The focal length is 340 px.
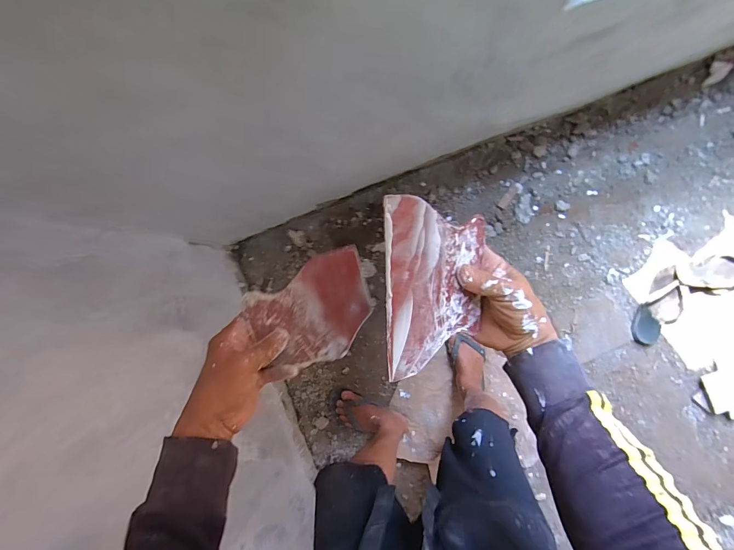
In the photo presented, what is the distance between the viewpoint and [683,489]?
42.59 inches

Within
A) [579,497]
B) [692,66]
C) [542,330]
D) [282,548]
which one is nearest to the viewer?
[579,497]

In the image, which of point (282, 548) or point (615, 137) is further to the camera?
point (615, 137)

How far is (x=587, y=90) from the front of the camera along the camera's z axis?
89.3 centimetres

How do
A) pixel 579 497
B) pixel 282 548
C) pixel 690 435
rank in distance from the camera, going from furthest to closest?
pixel 690 435 → pixel 282 548 → pixel 579 497

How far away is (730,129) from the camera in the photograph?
1012 mm

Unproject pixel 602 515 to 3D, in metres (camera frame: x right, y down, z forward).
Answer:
(0.195, 0.199, 0.285)

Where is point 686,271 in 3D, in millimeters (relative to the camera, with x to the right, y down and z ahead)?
(941, -10, 1016)

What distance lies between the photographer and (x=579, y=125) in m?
1.05

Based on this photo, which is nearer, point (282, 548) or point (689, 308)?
point (282, 548)

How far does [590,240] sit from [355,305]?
99.1 cm

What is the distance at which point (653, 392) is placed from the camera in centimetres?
107.8

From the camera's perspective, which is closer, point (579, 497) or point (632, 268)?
point (579, 497)

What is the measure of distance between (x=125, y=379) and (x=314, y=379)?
0.66 meters

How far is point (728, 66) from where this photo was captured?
38.40 inches

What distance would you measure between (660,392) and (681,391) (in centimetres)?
6.6

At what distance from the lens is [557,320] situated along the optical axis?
1093mm

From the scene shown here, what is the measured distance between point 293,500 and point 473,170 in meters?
1.12

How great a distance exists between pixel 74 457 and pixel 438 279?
1.917ft

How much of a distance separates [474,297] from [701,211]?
112.5 cm

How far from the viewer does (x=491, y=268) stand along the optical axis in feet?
1.26

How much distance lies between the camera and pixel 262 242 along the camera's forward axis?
1.19 m

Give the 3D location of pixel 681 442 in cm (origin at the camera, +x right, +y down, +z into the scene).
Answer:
(98.8, 52.5, 108.3)
